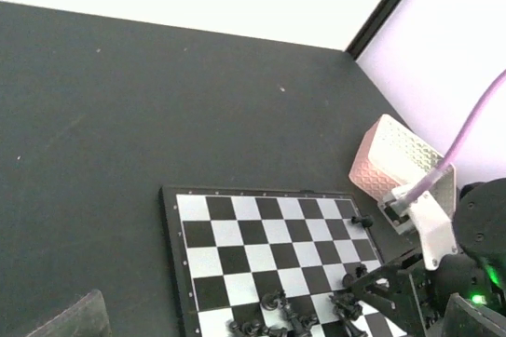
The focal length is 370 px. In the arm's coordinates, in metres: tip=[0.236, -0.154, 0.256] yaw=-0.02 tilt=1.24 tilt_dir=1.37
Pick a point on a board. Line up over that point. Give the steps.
Board: at (242, 245)
Spot straight below the gripper: below the picture
Offset right in the picture ≈ 0.071 m
Offset up in the picture ≈ 0.183 m
Picture right, in the arm's axes = (cos(yaw), sin(yaw)) = (cos(-0.02), sin(-0.02)) = (1.000, -0.020)
Picture up, in the arm's axes = (-sin(yaw), cos(yaw)) = (0.020, 1.000)
Move = offset right × picture right + offset up × picture up = 0.071 × (1.000, -0.020) + 0.183 × (0.020, 1.000) = (0.075, 0.182) m
New position = tip + move = (0.236, -0.154) + (0.075, 0.182) = (0.311, 0.028) m
Length of the move = √(0.075² + 0.182²) = 0.197 m
Lined up already (within 0.02 m)? 0.197 ≥ 0.02, so no
